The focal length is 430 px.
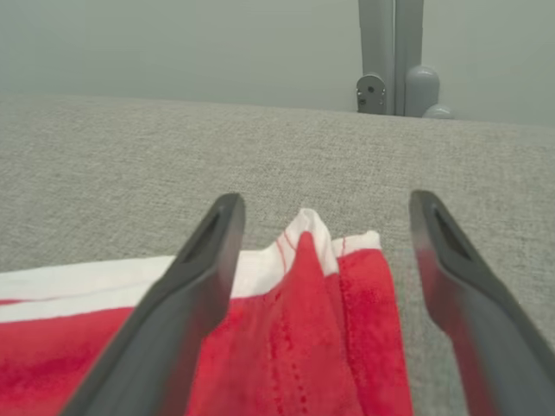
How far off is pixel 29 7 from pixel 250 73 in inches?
13.70

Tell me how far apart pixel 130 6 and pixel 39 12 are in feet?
0.549

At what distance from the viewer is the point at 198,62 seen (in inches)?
22.55

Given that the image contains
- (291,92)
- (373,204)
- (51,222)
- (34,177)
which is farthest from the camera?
(291,92)

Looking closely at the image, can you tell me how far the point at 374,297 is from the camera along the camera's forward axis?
0.468 feet

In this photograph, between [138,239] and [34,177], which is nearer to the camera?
[138,239]

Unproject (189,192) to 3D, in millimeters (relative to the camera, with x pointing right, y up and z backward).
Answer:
(-41, 8, -205)

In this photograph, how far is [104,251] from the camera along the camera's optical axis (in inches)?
7.19

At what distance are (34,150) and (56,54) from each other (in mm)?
494

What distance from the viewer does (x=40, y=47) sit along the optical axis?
0.665 meters

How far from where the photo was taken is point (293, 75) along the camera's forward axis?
1.749 ft

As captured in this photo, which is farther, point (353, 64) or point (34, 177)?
point (353, 64)

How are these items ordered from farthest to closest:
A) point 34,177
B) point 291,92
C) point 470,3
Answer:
point 291,92 > point 470,3 > point 34,177

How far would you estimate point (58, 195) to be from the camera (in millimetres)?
218

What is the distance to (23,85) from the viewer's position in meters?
0.743

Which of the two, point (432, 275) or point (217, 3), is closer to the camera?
point (432, 275)

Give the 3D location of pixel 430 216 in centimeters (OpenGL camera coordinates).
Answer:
(3.5, -0.2, -9.7)

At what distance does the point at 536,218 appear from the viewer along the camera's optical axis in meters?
0.162

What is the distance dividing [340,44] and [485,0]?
16.0 centimetres

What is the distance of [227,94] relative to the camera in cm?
58.9

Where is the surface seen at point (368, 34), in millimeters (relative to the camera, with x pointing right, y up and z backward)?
(103, 198, -463)

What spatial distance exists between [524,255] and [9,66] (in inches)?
32.67

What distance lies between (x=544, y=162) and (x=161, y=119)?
0.705 feet
